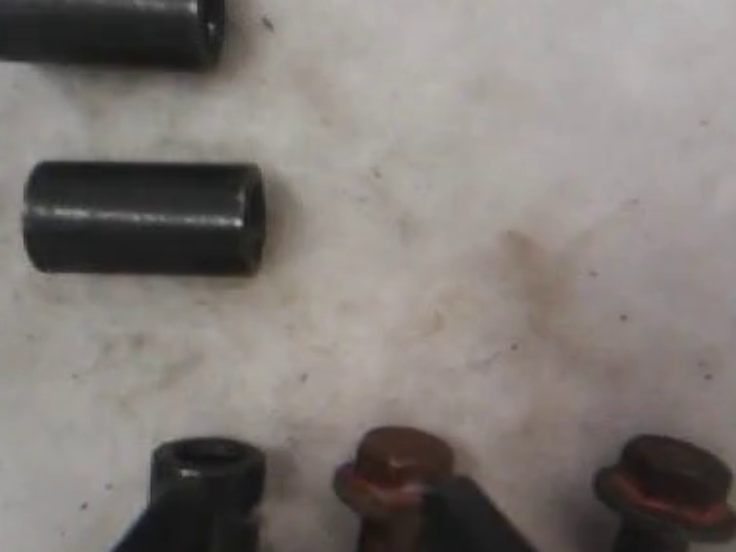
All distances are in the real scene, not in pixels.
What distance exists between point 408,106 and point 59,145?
57mm

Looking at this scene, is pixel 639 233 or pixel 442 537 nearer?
pixel 442 537

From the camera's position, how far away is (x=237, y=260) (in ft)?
0.460

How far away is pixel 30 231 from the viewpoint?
14.0 cm

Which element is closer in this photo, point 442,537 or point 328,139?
point 442,537

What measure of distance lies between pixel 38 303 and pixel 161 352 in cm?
2.2

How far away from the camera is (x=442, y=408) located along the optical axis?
0.155m

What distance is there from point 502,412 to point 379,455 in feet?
0.077

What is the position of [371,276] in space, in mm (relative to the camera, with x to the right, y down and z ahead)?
(1, 0, 153)

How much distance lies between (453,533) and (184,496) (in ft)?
0.100

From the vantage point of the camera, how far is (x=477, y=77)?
150 millimetres

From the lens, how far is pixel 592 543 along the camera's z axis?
155mm

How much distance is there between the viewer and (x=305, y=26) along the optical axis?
0.494 ft

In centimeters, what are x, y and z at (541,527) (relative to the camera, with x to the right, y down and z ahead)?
(2.8, 4.1, 15.6)

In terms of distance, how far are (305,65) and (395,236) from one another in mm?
31

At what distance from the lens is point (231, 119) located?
0.500ft

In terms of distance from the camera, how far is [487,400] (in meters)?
0.154

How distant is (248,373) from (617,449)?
6.0 cm

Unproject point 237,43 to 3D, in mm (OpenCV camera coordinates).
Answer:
(-21, -37, 151)

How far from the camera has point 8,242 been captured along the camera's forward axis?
0.513 ft
